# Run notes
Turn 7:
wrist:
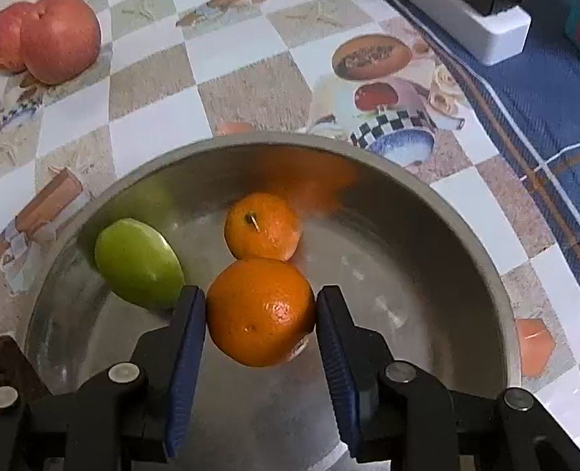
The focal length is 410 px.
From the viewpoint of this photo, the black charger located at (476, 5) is 21cm away.
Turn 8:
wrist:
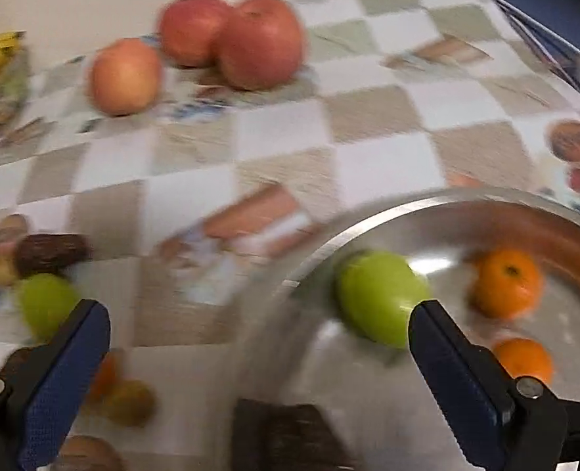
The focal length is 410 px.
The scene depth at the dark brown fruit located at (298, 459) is 15cm.
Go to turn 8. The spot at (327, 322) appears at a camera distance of 20cm.
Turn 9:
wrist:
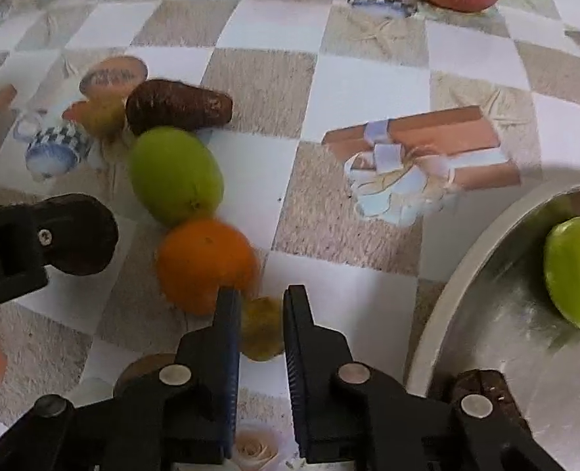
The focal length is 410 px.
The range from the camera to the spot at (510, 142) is 19cm.
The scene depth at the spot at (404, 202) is 18cm.
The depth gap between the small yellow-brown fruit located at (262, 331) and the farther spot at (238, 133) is 7cm.
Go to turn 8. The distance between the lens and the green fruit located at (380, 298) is 18cm.
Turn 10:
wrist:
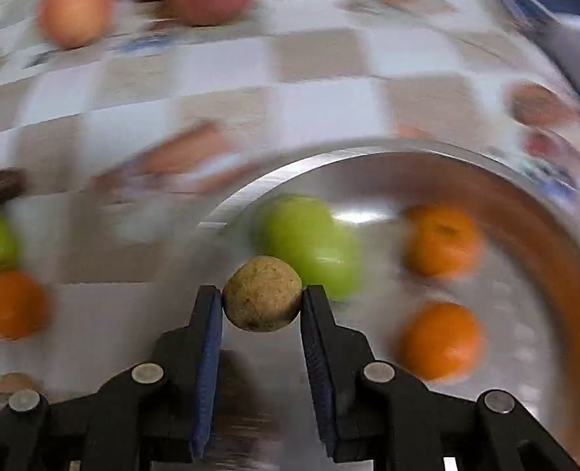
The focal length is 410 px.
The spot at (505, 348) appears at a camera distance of 18cm.
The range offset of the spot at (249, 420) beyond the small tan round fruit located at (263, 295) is 5cm.
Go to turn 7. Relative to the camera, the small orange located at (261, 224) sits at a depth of 18cm.
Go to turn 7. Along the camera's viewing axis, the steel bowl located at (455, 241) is 16cm out.
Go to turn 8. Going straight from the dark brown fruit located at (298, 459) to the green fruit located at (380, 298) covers 8cm.
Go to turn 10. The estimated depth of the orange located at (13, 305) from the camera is 17cm.
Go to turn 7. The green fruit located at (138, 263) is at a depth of 18cm.
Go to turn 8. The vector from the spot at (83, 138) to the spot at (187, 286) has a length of 19cm.
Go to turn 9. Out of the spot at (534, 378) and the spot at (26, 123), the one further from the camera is the spot at (26, 123).
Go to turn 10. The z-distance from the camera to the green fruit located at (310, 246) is 17cm.
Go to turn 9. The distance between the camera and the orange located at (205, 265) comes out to 14cm.
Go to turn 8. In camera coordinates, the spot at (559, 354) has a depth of 17cm.
